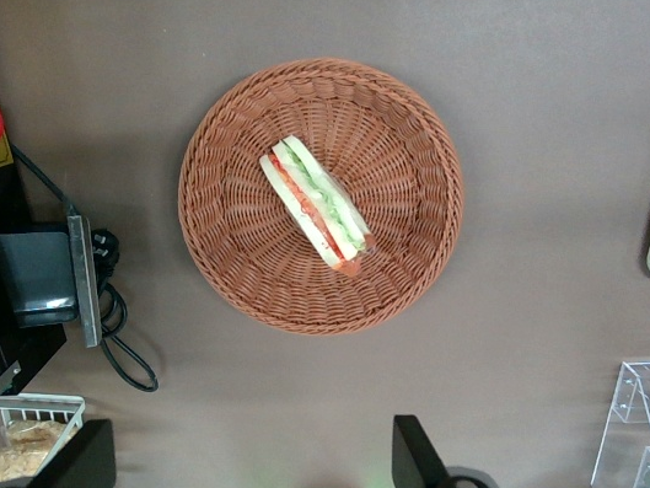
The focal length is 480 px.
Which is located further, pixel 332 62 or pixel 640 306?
pixel 640 306

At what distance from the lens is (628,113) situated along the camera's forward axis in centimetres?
52.0

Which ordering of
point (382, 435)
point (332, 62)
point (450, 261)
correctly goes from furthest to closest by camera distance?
1. point (382, 435)
2. point (450, 261)
3. point (332, 62)

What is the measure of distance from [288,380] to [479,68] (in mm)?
444

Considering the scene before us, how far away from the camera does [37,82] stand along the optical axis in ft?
1.65

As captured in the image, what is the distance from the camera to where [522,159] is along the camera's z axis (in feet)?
1.76

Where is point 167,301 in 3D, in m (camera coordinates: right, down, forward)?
(-0.199, 0.073, 0.595)

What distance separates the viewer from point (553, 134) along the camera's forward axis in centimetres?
52.8

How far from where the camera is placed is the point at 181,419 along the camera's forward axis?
2.170ft

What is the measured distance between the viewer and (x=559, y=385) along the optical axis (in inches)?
25.38

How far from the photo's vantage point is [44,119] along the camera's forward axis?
0.52 metres

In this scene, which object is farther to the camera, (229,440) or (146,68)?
(229,440)

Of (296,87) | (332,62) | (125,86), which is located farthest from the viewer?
(125,86)

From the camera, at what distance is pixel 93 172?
536 millimetres

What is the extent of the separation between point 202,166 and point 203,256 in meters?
0.10

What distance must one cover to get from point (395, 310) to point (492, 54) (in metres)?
0.29

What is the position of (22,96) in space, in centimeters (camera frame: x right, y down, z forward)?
(-32.2, -15.7, 50.7)

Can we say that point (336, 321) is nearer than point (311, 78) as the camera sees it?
No

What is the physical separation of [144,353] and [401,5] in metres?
0.51

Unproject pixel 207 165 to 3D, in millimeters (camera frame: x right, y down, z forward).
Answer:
(-122, -81, 494)

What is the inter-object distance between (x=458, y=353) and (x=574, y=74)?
0.35 metres

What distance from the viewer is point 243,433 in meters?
0.67

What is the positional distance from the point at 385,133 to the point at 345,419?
39.7 cm
